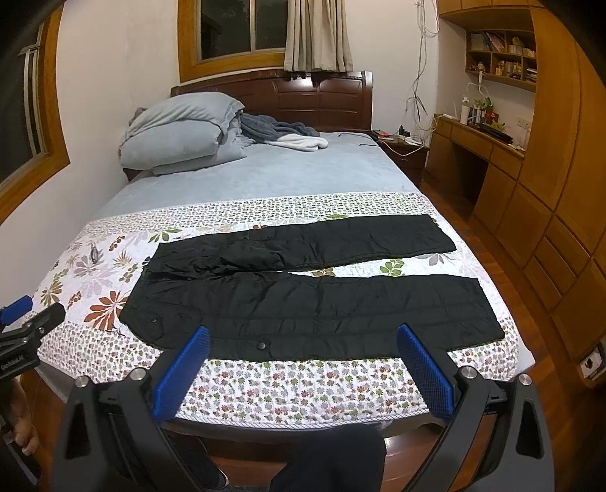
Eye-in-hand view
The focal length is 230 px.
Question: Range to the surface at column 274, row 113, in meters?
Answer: approx. 1.75 m

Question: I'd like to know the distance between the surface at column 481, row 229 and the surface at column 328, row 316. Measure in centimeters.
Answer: approx. 174 cm

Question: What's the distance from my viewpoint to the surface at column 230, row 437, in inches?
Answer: approx. 14 in

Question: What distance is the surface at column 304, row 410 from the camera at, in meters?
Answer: approx. 0.34 m

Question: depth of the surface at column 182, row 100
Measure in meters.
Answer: approx. 1.04 m

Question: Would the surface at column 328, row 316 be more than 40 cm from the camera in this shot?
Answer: yep

